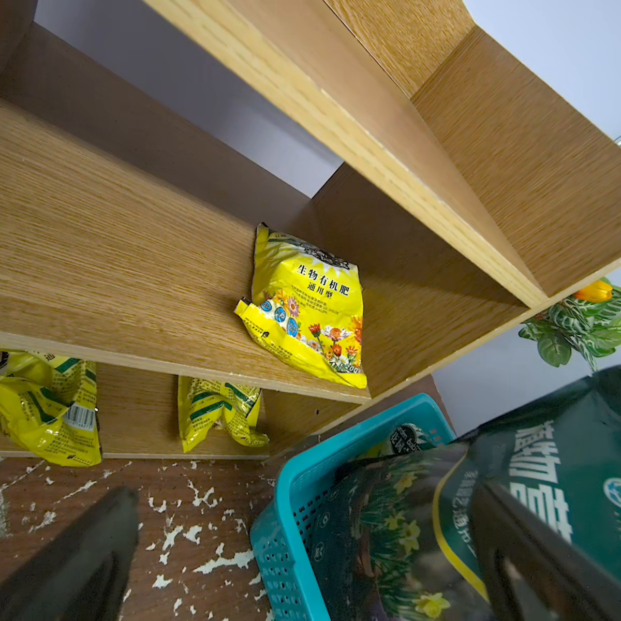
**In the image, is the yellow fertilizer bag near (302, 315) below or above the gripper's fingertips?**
above

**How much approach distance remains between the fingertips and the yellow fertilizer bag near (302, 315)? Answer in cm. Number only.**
16.2

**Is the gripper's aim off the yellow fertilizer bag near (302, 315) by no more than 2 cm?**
nope

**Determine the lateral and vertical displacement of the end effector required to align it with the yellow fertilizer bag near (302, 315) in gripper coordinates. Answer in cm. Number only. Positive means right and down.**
(0.4, 3.3)

